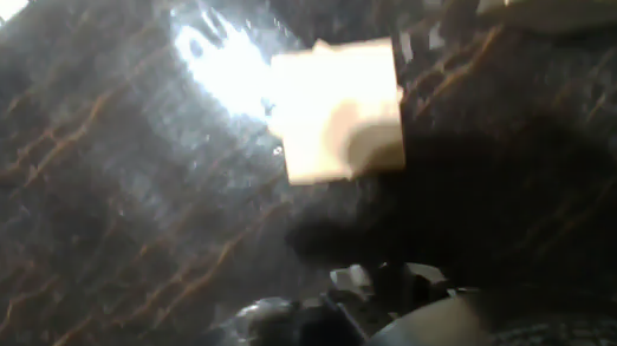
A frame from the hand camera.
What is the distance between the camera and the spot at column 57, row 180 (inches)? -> 15.0 inches.
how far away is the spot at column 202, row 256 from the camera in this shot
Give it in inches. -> Somewhere near 15.4 inches.
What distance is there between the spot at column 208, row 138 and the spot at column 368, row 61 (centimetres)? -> The distance is about 12.6 centimetres.
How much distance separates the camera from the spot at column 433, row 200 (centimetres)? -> Maybe 39.1 centimetres.
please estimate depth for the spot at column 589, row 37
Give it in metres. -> 0.378 metres or so.
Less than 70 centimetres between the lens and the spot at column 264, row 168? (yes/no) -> Yes
